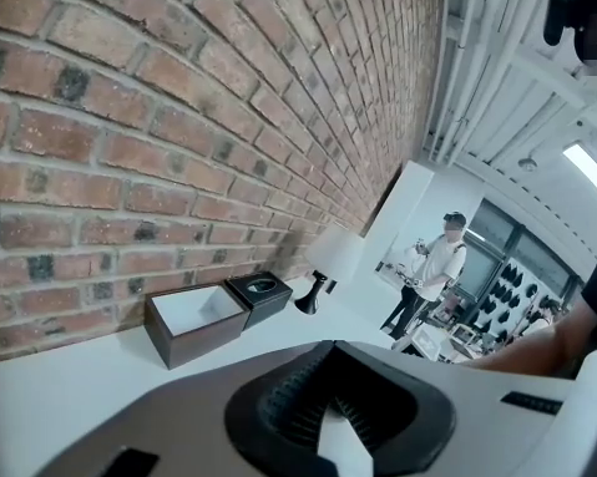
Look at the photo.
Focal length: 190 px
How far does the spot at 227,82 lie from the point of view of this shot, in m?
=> 0.258 metres
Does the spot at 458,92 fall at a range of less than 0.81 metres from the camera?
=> no
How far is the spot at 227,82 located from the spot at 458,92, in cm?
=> 189.0 centimetres
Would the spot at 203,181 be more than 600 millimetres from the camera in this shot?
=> no
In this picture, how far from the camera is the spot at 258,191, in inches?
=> 18.3 inches
